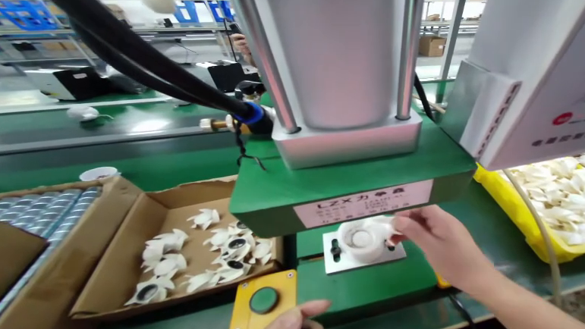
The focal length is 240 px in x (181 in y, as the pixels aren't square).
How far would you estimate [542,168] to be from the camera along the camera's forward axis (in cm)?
32.1

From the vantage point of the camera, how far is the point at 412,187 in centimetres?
11.4

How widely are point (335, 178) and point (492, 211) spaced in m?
0.425

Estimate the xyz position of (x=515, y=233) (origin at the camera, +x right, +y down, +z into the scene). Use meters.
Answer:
(0.357, 0.162, 0.335)

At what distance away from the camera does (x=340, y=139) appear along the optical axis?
118 millimetres

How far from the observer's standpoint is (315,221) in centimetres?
13.5

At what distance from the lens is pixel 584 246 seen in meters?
0.244

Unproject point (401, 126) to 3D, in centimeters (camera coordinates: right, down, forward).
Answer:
(5.4, -2.5, 11.1)

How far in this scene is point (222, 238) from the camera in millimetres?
468

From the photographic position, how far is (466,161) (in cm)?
10.8

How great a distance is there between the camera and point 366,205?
0.412 feet

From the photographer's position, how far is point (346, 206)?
0.125 m

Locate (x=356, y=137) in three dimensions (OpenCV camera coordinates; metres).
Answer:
(0.031, -0.017, 0.117)
